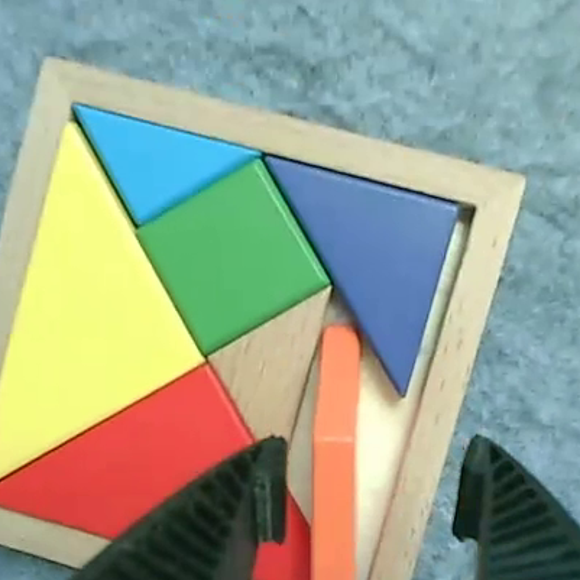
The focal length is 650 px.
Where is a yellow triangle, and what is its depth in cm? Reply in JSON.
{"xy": [83, 321], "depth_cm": 16.5}
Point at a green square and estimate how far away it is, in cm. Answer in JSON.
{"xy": [233, 256], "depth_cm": 16.0}
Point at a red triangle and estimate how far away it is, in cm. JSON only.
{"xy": [128, 459], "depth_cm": 16.3}
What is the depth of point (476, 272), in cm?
15.6
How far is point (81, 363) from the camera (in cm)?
16.6
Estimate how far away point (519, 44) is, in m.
0.159
